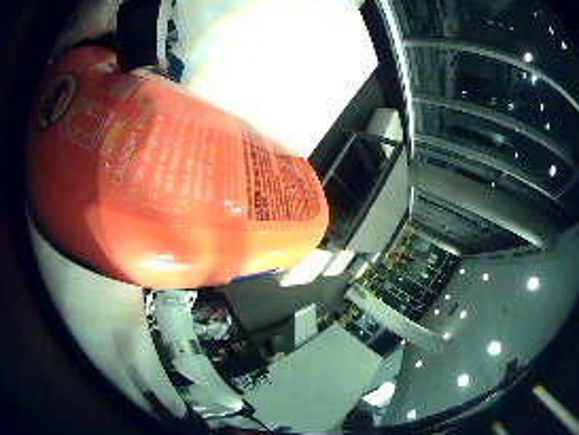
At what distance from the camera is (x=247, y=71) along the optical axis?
241mm

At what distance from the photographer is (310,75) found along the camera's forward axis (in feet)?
1.024

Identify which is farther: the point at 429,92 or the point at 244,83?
the point at 429,92

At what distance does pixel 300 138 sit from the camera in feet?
1.354

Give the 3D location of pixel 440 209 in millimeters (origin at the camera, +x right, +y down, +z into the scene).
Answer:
(4155, 66, 3366)

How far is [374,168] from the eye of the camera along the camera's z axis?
196.6 cm

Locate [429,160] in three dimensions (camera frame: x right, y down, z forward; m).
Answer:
(3.309, -1.151, 2.751)

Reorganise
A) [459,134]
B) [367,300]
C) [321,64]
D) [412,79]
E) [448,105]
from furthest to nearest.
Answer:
[367,300] > [459,134] > [412,79] > [448,105] > [321,64]

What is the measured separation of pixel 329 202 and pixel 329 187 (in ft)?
0.655

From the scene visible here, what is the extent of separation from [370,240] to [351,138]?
993 millimetres

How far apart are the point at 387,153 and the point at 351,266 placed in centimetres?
274.8

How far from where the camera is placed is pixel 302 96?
33.9 cm

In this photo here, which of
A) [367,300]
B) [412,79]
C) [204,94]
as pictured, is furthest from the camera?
[367,300]

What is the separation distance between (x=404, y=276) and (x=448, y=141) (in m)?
4.266

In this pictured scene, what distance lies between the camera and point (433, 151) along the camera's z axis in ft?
7.520

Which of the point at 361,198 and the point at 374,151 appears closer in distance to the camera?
the point at 374,151

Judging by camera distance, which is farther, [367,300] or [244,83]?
[367,300]

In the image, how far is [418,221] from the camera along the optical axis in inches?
170.57

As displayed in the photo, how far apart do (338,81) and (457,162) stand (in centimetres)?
355.2

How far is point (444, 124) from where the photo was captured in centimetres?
177.5

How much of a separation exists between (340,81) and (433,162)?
13.267 ft

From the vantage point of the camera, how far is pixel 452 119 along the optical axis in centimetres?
154.6

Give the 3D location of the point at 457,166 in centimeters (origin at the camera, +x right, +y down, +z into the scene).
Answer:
(376.9, -85.8, 229.8)
